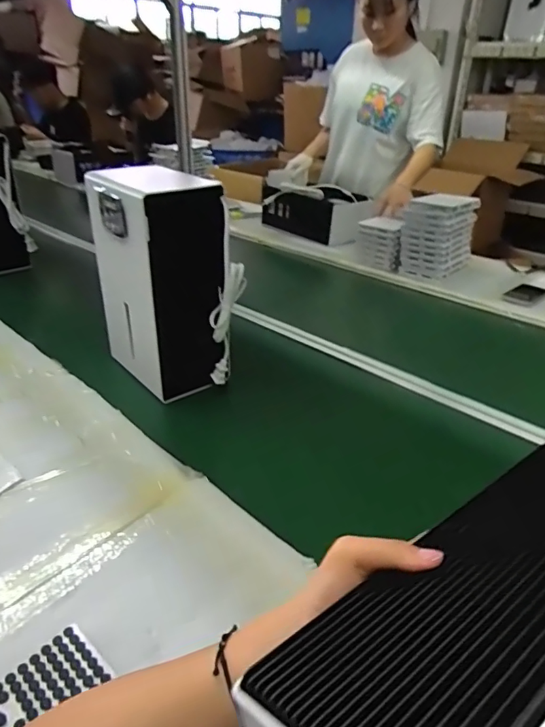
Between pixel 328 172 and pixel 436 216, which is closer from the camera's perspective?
pixel 436 216

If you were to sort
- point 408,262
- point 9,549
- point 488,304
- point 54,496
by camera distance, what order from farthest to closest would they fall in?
point 408,262, point 488,304, point 54,496, point 9,549

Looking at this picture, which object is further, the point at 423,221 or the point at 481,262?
the point at 481,262

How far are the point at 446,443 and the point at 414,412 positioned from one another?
0.250 ft

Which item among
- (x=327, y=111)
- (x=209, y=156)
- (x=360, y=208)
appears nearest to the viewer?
(x=360, y=208)

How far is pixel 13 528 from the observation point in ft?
2.00

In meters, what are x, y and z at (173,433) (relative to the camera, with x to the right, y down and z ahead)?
(-0.173, 0.122, 0.878)

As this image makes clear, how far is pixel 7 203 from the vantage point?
135.7 centimetres

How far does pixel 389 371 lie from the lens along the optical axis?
94.9cm

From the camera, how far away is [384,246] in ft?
4.56

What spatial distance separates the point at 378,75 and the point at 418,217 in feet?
2.36

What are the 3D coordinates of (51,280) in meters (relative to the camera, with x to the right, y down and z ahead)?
(-0.663, -0.247, 1.508)

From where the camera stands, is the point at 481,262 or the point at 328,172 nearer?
the point at 481,262

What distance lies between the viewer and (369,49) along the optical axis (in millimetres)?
1682

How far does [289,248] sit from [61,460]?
1081 millimetres

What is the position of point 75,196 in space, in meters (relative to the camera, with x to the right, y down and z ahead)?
(-1.036, -0.875, 2.640)

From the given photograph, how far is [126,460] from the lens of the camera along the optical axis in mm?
713

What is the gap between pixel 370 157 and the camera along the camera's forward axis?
175.9cm

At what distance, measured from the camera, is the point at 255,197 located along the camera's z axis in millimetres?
2220

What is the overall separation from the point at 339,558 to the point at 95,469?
18.57 inches

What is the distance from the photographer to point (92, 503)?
0.64m

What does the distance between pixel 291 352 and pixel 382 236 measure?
57.2 centimetres

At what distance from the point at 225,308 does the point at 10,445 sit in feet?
1.26
